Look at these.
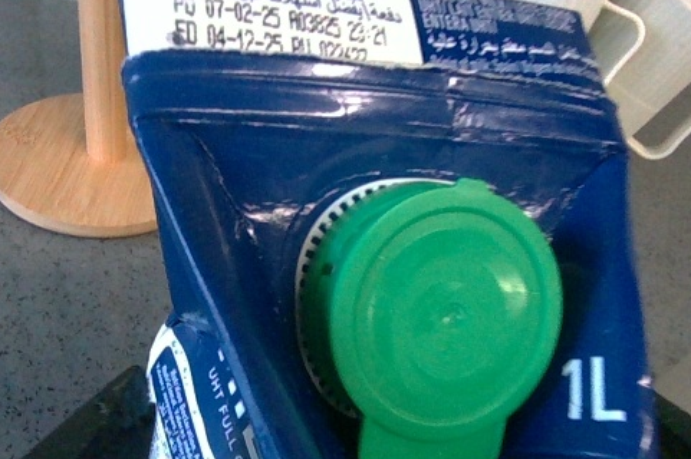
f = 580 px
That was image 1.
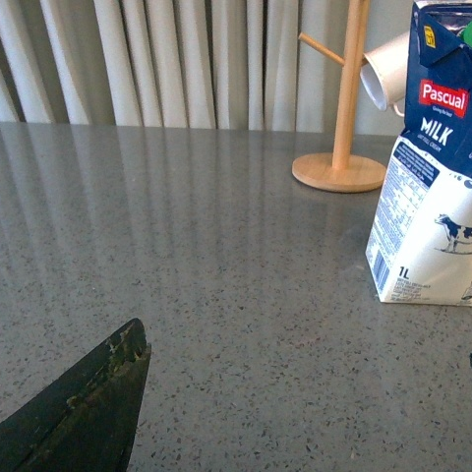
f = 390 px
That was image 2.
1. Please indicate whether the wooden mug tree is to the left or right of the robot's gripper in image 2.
right
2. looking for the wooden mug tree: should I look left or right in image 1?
left
